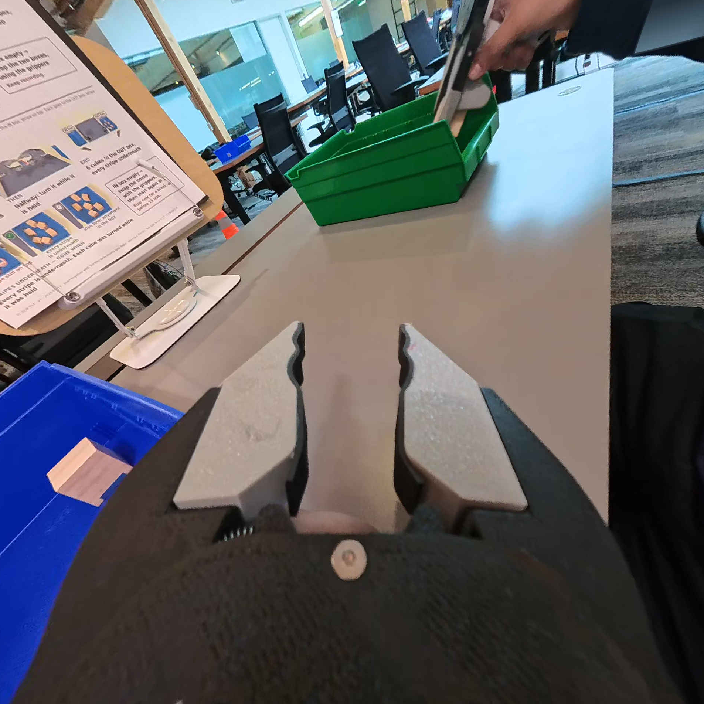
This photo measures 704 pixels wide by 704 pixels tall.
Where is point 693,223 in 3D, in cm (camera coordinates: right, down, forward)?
(138.1, -52.1, 120.0)

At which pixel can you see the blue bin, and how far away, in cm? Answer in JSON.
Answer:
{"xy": [44, 428], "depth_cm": 29.8}

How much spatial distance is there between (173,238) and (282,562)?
48.1 cm

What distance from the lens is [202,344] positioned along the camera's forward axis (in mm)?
420

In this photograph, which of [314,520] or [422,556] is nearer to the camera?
[422,556]

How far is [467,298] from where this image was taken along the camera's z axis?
0.913 ft

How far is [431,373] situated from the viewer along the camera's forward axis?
0.324 ft

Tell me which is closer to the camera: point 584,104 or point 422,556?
point 422,556

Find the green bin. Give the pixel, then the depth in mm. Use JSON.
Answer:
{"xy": [385, 166], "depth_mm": 420}

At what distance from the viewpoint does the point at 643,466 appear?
27.4cm

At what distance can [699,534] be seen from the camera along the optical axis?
0.23 m

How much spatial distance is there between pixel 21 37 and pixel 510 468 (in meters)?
0.61

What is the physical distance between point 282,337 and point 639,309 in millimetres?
475

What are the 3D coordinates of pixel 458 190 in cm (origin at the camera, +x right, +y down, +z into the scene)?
(14.5, -22.1, 40.7)

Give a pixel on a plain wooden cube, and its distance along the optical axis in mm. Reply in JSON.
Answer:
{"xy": [88, 476], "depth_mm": 262}

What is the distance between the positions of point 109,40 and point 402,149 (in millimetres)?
7569

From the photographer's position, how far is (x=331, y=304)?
363 millimetres

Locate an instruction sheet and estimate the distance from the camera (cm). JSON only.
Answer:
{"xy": [75, 170], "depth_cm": 35.6}

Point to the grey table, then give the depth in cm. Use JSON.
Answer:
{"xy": [497, 285], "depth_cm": 27.4}

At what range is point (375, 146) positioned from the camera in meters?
0.40

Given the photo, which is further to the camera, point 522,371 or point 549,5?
point 549,5

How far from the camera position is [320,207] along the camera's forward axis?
529 millimetres
